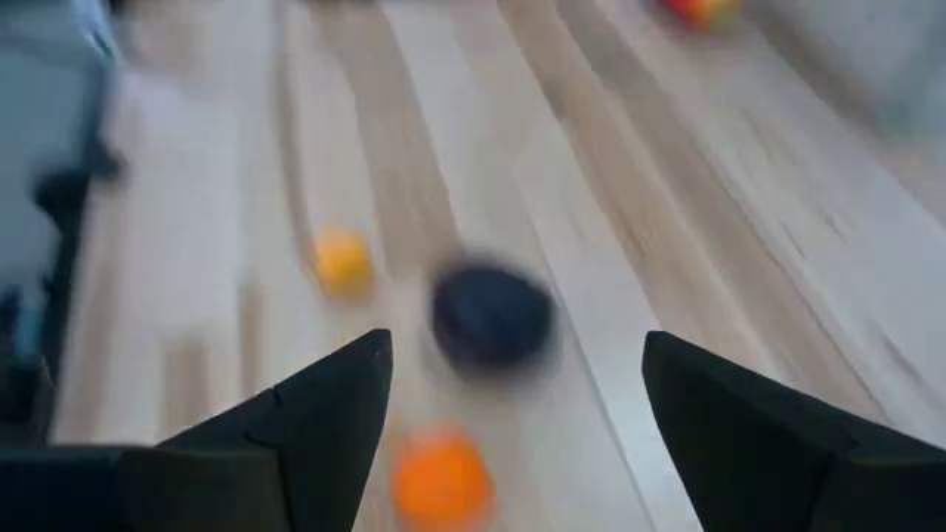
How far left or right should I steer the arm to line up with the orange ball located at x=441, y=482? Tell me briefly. I'd say 0.9 in left.
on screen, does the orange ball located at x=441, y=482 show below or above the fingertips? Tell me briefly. In the frame, the orange ball located at x=441, y=482 is below the fingertips.
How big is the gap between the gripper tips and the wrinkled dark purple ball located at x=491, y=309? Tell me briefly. Around 3.6 in, I'd say.
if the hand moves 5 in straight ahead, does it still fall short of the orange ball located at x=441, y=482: no
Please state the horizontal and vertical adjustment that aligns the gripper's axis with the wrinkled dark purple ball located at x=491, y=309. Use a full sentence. It's 0.1 in left and 1.2 in down in the gripper's frame.
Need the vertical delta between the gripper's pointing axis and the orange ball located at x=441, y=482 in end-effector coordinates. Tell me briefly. Offset is 3.6 in down.
